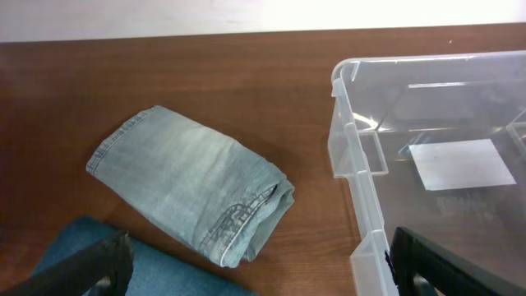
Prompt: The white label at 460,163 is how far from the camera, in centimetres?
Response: Looks like 37.7 cm.

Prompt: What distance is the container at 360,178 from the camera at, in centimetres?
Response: 23.1 cm or so.

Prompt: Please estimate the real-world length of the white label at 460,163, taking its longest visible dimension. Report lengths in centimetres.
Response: It measures roughly 12.5 cm.

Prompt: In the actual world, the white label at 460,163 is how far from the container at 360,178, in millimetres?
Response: About 246 mm apart.

